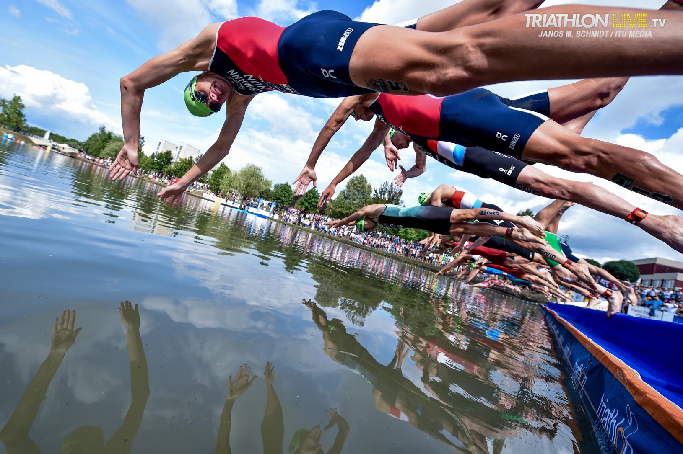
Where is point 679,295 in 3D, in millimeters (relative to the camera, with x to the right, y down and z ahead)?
(23784, 4789, 22562)

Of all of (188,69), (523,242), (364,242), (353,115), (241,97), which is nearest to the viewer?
(188,69)

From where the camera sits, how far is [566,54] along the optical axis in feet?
4.08

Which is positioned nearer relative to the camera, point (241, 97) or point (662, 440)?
point (662, 440)

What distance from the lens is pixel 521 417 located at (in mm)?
2039

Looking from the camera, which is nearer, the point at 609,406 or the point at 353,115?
the point at 609,406

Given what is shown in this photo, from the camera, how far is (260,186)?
6744cm

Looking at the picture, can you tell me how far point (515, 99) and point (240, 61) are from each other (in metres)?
2.89

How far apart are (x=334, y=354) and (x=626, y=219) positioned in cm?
245

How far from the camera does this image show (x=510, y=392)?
8.05 ft

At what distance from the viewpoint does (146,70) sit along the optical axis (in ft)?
8.67

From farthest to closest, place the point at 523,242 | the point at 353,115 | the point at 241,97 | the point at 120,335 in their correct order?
the point at 523,242 > the point at 353,115 > the point at 241,97 > the point at 120,335

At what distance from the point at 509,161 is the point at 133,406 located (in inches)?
171

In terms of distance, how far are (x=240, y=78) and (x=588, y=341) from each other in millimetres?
4267

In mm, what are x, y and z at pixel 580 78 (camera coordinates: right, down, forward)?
(936, -584, 1257)

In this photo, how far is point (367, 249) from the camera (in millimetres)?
31719

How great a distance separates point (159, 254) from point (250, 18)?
2.40 m

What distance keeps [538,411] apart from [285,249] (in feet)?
20.6

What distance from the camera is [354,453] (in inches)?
49.7

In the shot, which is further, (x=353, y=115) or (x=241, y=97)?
(x=353, y=115)

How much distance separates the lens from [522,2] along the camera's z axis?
200cm

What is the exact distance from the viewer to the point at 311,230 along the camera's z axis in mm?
38562

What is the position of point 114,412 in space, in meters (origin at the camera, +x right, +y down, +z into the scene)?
(-0.79, 0.64, 1.11)
